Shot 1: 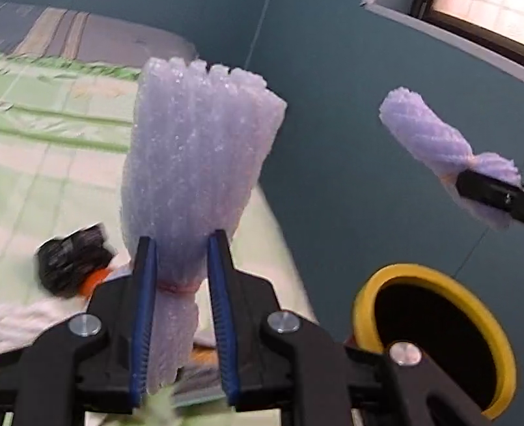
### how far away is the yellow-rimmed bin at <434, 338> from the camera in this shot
About 58.8 cm.

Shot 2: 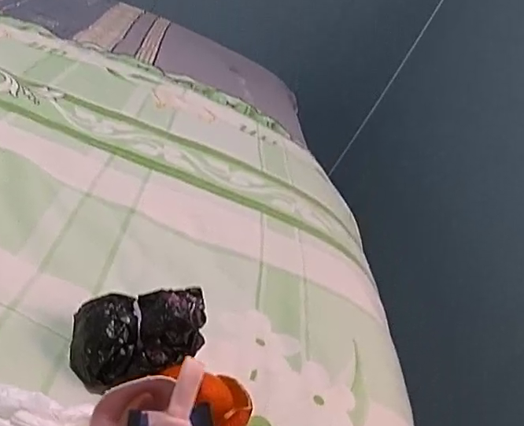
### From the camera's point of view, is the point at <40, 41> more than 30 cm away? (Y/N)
Y.

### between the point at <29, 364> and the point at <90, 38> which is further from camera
The point at <90, 38>.

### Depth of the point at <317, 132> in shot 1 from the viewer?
About 121.9 cm.

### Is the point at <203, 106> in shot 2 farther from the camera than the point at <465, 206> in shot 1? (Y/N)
Y.

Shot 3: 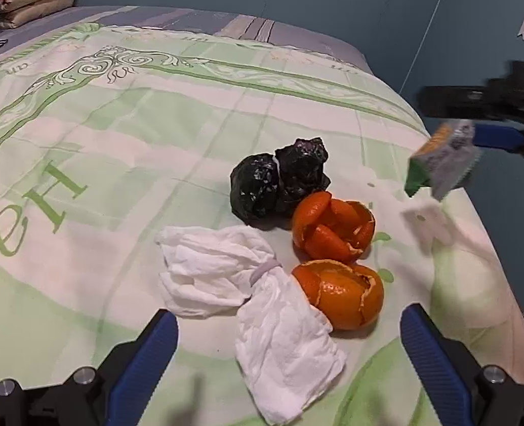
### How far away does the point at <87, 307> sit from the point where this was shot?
About 16.2 cm.

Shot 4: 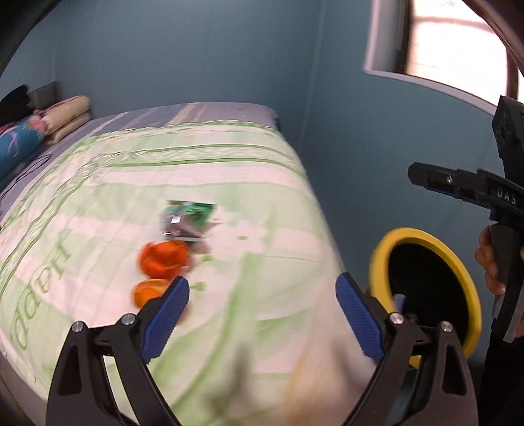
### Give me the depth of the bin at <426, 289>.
About 31.3 cm.

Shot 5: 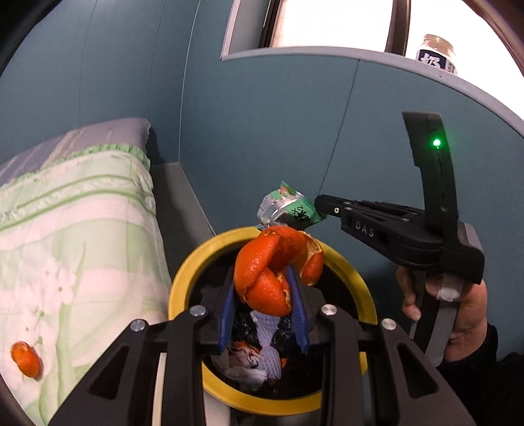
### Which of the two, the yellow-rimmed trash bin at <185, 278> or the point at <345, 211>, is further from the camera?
The yellow-rimmed trash bin at <185, 278>.

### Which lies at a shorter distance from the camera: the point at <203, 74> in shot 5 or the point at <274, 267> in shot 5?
The point at <274, 267> in shot 5.

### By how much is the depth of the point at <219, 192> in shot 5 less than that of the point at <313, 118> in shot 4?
44.8 cm.

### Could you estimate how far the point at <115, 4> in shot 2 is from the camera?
About 148.9 cm.

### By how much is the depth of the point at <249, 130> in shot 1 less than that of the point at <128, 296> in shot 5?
10.3 cm.

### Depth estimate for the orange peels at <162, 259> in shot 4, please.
About 22.2 cm.

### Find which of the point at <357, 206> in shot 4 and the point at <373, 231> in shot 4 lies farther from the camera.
The point at <357, 206> in shot 4.

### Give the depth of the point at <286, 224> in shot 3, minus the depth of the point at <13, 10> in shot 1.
-97.2 cm.

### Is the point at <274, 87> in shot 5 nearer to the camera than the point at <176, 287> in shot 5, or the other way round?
The point at <176, 287> in shot 5.

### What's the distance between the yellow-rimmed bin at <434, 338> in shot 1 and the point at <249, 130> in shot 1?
About 60.4 cm.

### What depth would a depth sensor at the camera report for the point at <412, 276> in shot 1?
About 56.4 cm.

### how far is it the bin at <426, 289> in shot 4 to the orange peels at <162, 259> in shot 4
About 49.8 cm.

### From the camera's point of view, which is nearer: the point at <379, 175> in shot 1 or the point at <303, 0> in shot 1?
The point at <379, 175> in shot 1.

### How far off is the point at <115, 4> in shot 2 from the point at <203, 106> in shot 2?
About 100.6 cm.

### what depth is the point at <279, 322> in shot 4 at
About 20.0 cm.

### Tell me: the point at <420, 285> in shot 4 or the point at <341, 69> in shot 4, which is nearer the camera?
The point at <420, 285> in shot 4.

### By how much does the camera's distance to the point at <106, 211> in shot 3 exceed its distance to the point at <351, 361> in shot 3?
About 5.2 cm.

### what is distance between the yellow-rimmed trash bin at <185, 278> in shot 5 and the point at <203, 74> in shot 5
About 110.3 cm.

